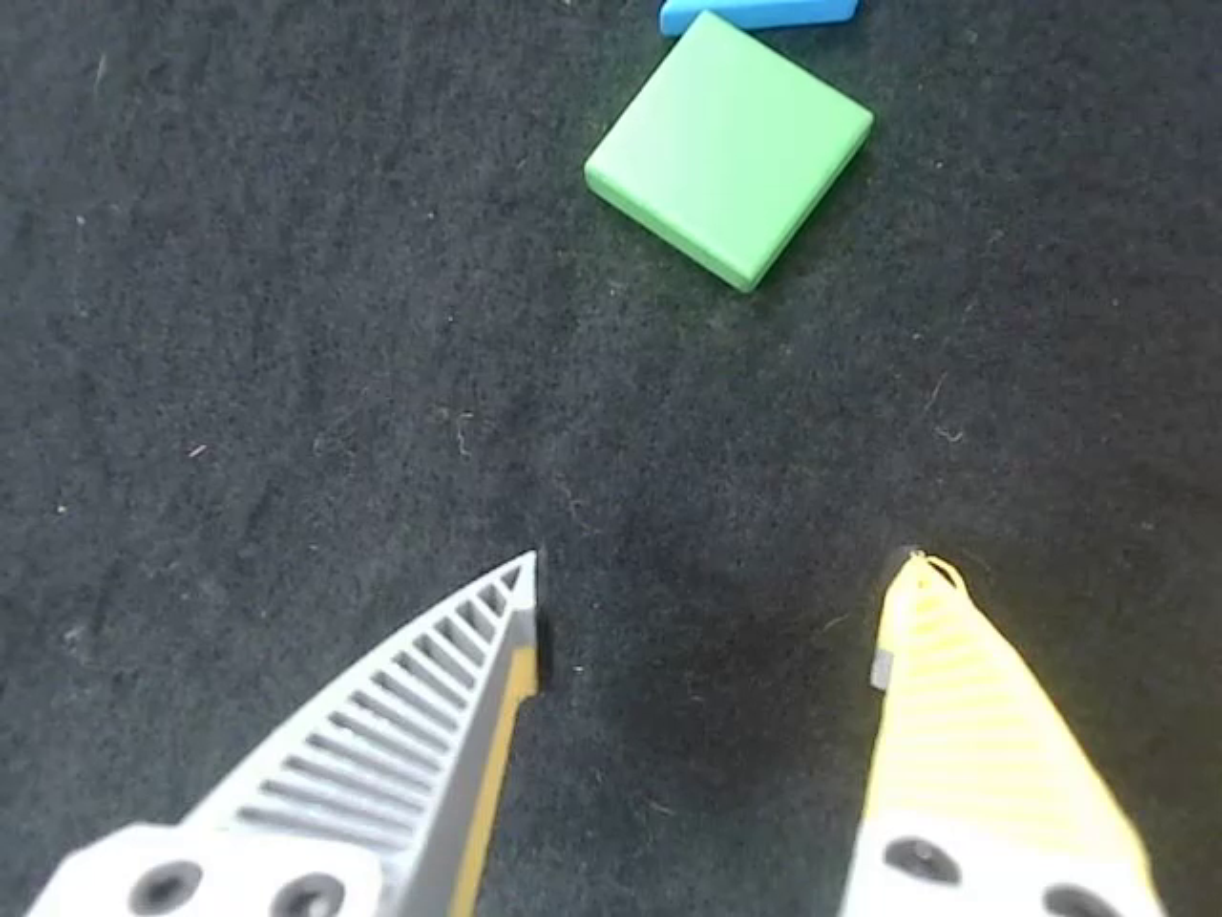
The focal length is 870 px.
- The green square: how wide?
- 3.6cm.
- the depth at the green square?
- 14.7cm.
